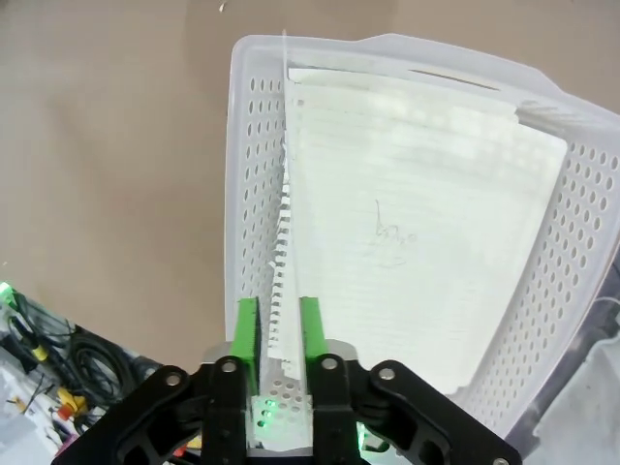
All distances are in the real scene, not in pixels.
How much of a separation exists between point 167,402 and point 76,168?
29.7cm

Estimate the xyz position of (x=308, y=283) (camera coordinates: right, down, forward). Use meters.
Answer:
(-0.002, 0.032, 0.262)

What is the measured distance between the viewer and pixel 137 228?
11.53 inches

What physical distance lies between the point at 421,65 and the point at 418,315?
18.4 cm

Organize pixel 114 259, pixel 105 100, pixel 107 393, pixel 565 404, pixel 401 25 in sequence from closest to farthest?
1. pixel 401 25
2. pixel 105 100
3. pixel 114 259
4. pixel 107 393
5. pixel 565 404

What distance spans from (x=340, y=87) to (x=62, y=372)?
901 millimetres

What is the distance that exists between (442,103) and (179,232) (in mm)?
223

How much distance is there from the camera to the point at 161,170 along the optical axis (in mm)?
265

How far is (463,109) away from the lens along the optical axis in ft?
0.616

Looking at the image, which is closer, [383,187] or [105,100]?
[383,187]

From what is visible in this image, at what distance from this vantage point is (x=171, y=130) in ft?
0.817

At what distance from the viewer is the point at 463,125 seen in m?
0.193

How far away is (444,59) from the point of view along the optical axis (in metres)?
0.132

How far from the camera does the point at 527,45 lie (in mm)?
171

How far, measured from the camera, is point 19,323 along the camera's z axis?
56.6 centimetres

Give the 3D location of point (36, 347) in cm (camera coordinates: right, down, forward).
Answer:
(-61.9, 24.0, 59.6)

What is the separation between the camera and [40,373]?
2.455 ft

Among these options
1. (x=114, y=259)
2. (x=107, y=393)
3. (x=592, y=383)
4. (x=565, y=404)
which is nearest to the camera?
(x=114, y=259)

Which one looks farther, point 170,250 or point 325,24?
point 170,250

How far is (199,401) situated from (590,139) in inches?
9.21

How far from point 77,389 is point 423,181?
913 millimetres

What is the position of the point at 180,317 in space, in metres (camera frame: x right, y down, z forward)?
(-0.127, 0.075, 0.323)

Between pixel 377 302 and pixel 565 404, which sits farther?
pixel 565 404
